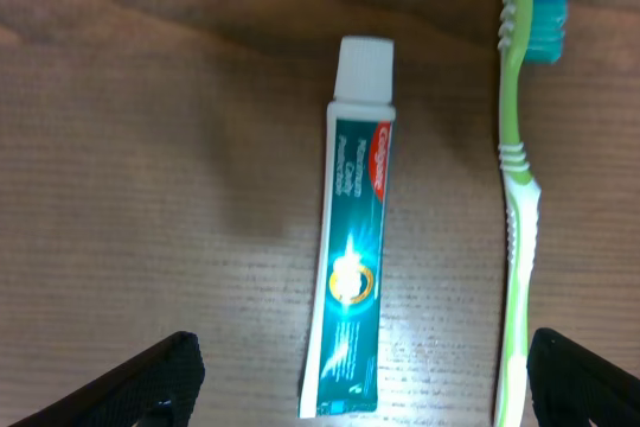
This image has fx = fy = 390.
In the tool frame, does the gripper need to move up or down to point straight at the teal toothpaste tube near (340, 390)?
Down.

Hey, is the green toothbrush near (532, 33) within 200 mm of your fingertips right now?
Yes.

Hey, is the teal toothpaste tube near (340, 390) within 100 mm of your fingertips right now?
Yes.

